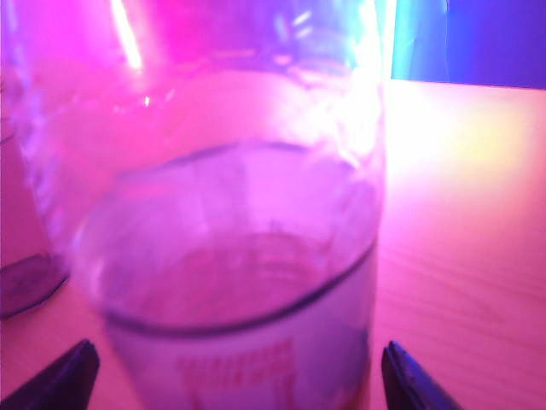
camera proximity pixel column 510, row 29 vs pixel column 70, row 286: pixel column 70, row 286
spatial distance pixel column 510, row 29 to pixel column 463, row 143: 131 cm
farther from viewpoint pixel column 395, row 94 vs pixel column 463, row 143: pixel column 395, row 94
